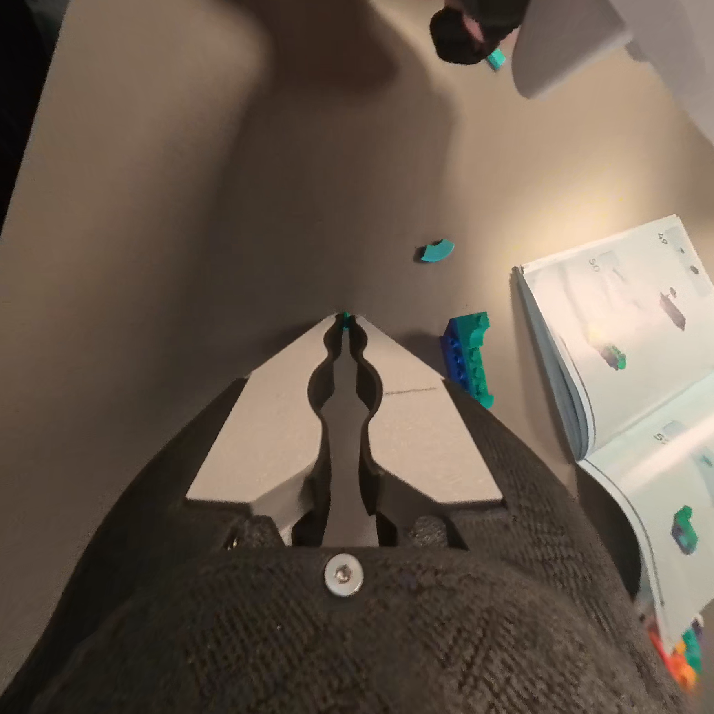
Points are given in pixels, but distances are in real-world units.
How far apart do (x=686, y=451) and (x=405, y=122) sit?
0.27 meters

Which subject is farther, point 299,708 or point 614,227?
point 614,227

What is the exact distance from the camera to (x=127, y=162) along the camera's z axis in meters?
0.13

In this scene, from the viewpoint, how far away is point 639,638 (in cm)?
5.0

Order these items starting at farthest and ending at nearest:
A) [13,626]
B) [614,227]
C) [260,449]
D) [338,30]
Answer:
[614,227] → [338,30] → [13,626] → [260,449]

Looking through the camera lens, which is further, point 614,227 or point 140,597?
point 614,227

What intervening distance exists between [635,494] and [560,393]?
69 mm

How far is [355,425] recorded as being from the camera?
160 mm

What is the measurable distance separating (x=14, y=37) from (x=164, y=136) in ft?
0.36

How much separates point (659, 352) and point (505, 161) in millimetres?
160

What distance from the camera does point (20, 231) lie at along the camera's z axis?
11.4 centimetres

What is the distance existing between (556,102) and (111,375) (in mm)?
301

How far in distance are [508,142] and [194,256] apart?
0.643ft

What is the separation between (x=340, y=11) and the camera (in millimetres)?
163

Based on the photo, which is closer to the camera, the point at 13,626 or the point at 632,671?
the point at 632,671

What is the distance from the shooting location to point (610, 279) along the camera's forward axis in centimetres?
22.0

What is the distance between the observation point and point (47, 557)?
0.12 metres

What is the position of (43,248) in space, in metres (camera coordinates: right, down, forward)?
(-0.116, -0.040, 0.116)

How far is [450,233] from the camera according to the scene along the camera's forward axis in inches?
7.22

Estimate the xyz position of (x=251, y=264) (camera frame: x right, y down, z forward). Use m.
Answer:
(-0.047, -0.041, 0.144)

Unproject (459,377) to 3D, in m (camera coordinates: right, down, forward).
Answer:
(0.051, 0.010, 0.167)

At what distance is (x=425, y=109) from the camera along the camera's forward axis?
0.18 metres

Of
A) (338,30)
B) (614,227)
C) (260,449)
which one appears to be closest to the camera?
(260,449)
